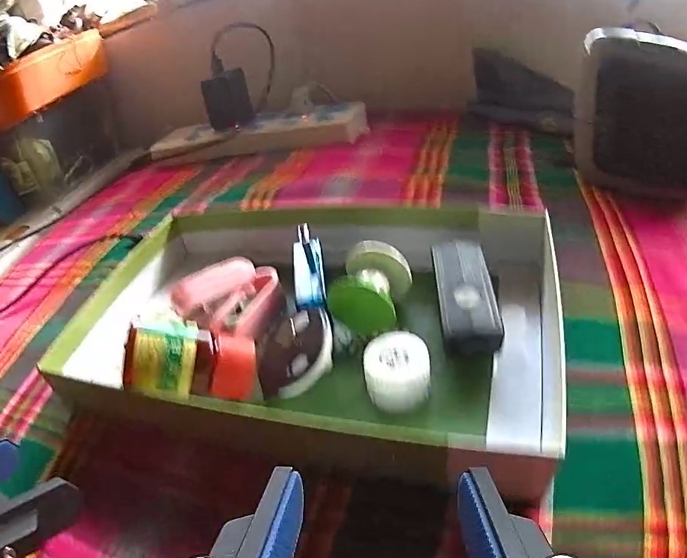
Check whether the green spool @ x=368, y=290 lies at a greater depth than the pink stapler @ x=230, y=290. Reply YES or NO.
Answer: NO
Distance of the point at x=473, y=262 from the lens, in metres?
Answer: 0.219 metres or so.
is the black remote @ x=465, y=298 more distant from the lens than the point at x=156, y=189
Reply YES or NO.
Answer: NO
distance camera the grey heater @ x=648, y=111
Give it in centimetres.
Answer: Maybe 26.9 centimetres.
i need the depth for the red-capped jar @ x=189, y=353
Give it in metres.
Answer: About 0.177 metres from the camera.
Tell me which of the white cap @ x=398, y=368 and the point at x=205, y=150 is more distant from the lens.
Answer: It would be the point at x=205, y=150.
